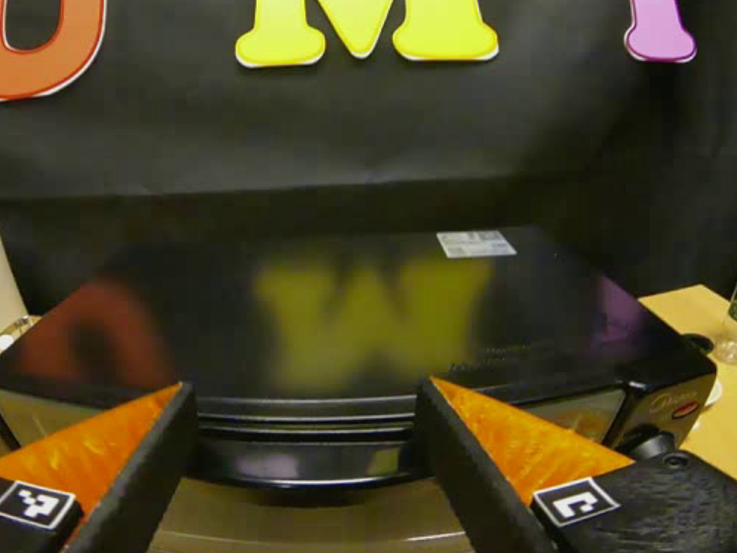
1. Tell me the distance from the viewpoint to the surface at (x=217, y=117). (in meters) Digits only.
0.490
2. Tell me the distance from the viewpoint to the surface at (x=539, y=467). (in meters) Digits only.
0.098
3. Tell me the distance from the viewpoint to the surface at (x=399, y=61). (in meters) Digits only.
0.497
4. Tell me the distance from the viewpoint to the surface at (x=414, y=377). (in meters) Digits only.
0.174
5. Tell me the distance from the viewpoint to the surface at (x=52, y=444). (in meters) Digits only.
0.096
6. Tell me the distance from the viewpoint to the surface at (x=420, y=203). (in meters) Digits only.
0.560
